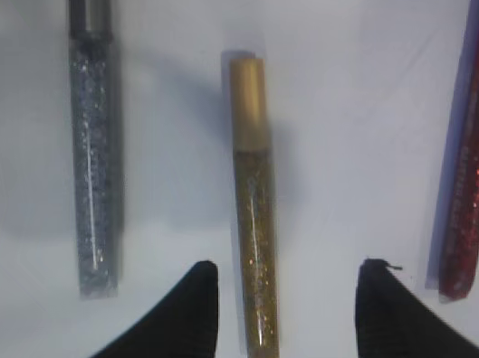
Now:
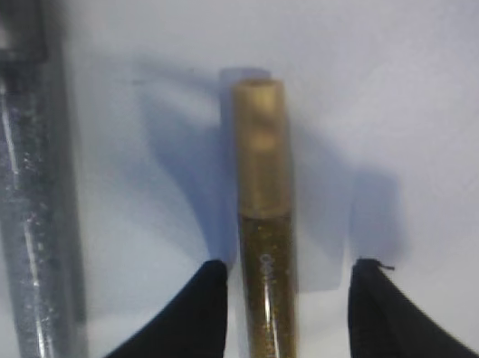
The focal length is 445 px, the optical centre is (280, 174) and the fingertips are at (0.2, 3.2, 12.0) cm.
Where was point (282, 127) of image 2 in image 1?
[261, 91]
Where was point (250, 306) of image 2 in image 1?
[240, 219]
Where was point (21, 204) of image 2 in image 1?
[90, 137]
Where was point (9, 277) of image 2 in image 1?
[75, 191]
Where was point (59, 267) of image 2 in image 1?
[110, 186]
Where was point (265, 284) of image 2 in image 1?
[251, 200]
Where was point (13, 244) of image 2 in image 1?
[81, 166]
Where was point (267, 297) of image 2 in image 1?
[253, 212]
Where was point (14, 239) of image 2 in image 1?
[83, 161]
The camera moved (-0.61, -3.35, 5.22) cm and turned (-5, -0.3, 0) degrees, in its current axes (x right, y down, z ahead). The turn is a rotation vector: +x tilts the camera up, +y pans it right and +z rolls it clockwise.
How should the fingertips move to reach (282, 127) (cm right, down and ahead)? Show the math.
Match in image 1: (261, 91)
Lens distortion: small
Corrected for the turn = (261, 91) rotated by (5, 0.3, 0) degrees = (263, 50)
Disparity in y = 50 - 127 = -77 px
Pixels from centre = 50 - 174 = -124 px
Depth = (focal length · move down - pixels from centre · move ahead) / disparity = (445 · (-3.35) - (-124) · 5.22) / (-77) = (-1490.75 - (-647.28)) / (-77) = -843.47 / (-77) = 11.0 cm
Right of the camera = (x - centre x) · depth / focal length = (282 - 280) · 11.0 / 445 = 0.0 cm
Down from the camera = (y - centre y) · depth / focal length = (127 - 174) · 11.0 / 445 = -1.2 cm
Offset = (right, down, depth) - fingertips = (0.0, -1.2, 11.0) - (0.2, 3.2, 12.0) = (-0.2, -4.4, -1.0) cm
If I closed now, would that point be between the fingertips? no
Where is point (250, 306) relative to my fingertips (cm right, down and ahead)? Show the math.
Match in image 1: (240, 219)
Lens distortion: small
Corrected for the turn = (240, 219) rotated by (5, 0.3, 0) degrees = (243, 180)
Disparity in y = 180 - 306 = -126 px
Pixels from centre = 180 - 174 = 6 px
Depth = (focal length · move down - pixels from centre · move ahead) / disparity = (445 · (-3.35) - 6 · 5.22) / (-126) = (-1490.75 - 31.32) / (-126) = -1522.07 / (-126) = 12.1 cm
Right of the camera = (x - centre x) · depth / focal length = (250 - 280) · 12.1 / 445 = -0.8 cm
Down from the camera = (y - centre y) · depth / focal length = (306 - 174) · 12.1 / 445 = 3.6 cm
Offset = (right, down, depth) - fingertips = (-0.8, 3.6, 12.1) - (0.2, 3.2, 12.0) = (-1.0, 0.4, 0.1) cm
If I closed now, would that point be between the fingertips? yes
